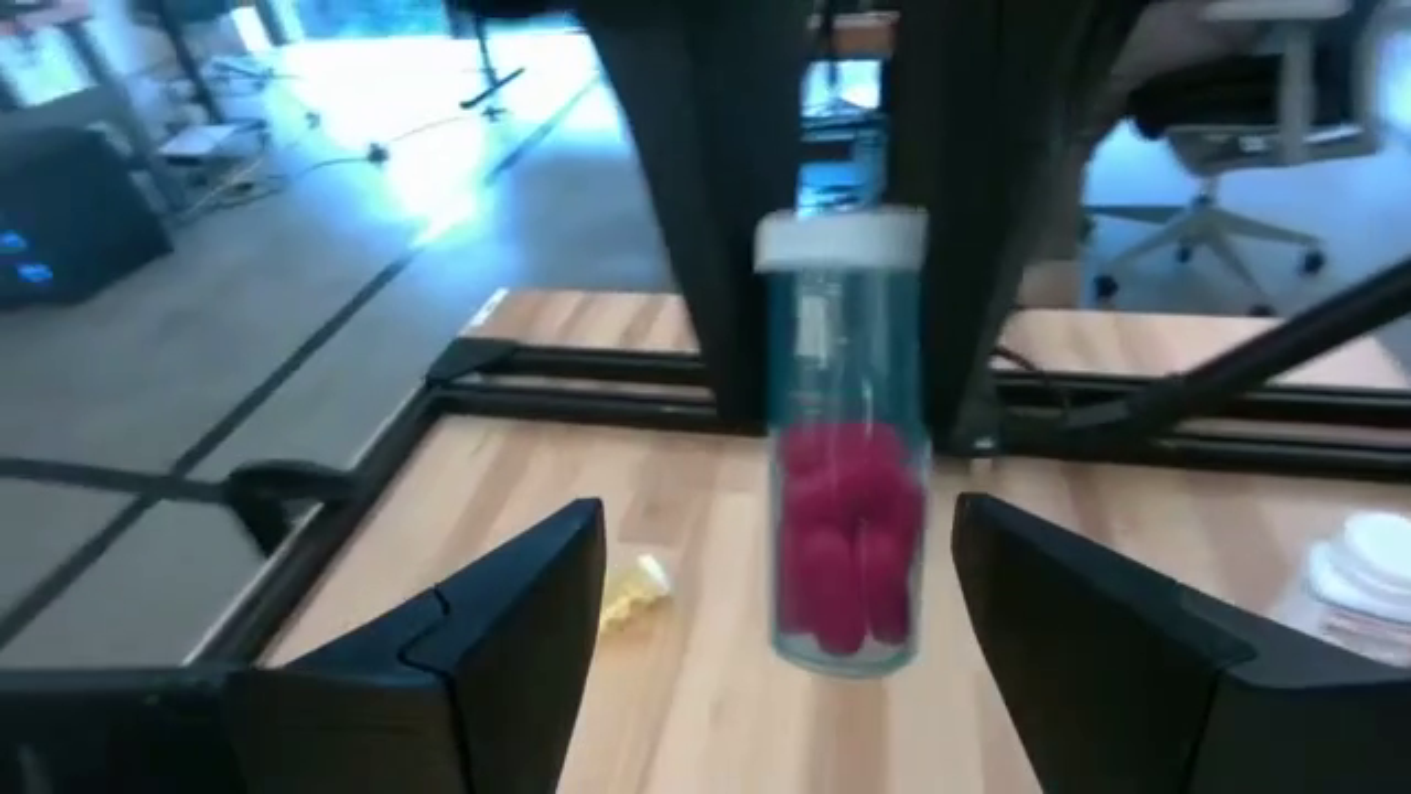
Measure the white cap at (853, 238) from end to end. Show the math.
Real size ~ 2.1 cm
Edge pixels: (757, 240), (924, 237)
Size in the image = sqrt((924 - 757)**2 + (240 - 237)**2) = 167 px
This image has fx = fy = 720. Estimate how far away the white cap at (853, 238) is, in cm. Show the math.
Distance = focal length * real size / size in the image = 720 * 2.1 / 167 = 9.1 cm
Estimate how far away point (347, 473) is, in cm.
49.7
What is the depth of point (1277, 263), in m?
2.08
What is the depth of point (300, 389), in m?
2.07
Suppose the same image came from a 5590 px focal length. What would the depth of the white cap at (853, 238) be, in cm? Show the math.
Distance = focal length * real size / size in the image = 5590 * 2.1 / 167 = 70.3 cm
